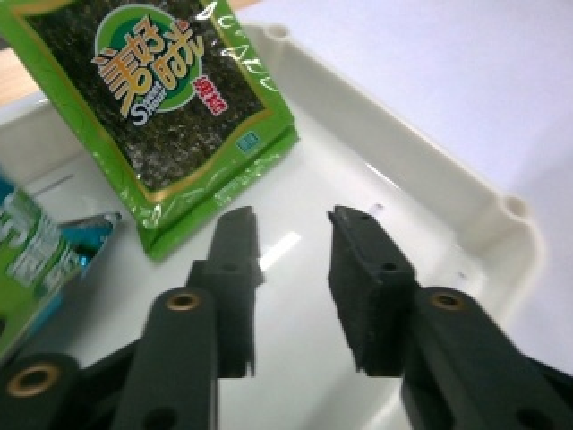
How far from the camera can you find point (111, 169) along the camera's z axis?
0.163 metres

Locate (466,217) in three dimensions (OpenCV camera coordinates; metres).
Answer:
(0.095, 0.001, 0.214)

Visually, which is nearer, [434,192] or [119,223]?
[119,223]

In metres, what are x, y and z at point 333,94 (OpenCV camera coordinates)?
(0.027, -0.070, 0.228)

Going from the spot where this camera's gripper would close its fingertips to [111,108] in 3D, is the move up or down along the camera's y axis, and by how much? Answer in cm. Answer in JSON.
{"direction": "up", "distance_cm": 5.4}

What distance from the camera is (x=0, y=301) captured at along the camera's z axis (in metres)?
0.106

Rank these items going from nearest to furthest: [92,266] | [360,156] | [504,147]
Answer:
[92,266]
[360,156]
[504,147]

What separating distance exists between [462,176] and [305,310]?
10.5 centimetres

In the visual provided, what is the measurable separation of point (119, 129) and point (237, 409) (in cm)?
12.8

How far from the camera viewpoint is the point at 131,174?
0.167 metres

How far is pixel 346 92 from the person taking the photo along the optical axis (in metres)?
0.222

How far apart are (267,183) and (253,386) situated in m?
0.104

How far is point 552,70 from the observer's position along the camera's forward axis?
345mm

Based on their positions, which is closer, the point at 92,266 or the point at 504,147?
the point at 92,266

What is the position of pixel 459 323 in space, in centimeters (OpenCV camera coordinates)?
(2.9, 1.8, 6.8)

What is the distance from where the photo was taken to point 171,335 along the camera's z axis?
6.1 cm

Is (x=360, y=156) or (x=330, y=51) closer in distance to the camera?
(x=360, y=156)

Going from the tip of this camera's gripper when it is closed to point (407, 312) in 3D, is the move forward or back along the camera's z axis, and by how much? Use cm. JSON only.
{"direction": "back", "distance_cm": 3.6}

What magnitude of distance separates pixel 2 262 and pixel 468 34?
381 millimetres

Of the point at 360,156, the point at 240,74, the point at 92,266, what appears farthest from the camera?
the point at 360,156

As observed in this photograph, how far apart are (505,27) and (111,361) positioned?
1.406ft

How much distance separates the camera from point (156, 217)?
0.565 feet

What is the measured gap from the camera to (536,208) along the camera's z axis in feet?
0.826

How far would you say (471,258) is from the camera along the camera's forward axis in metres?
0.216

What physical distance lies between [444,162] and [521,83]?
17.8 centimetres

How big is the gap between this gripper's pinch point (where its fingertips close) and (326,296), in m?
0.082

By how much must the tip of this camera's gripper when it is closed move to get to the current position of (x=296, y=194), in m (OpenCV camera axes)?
(0.004, -0.019, 0.101)
